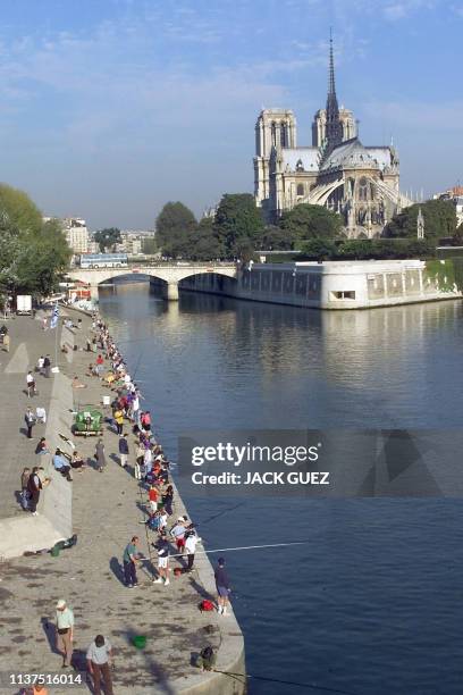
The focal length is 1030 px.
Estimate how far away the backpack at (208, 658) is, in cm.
1455.1
